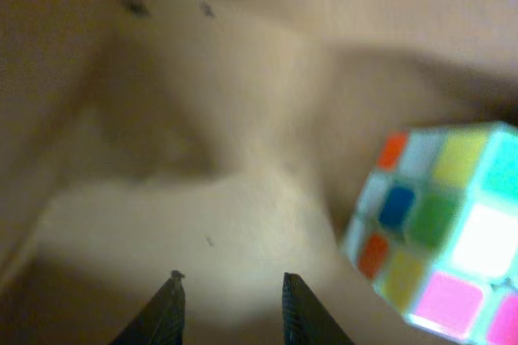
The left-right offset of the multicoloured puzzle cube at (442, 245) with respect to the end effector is 59 millimetres to the right.
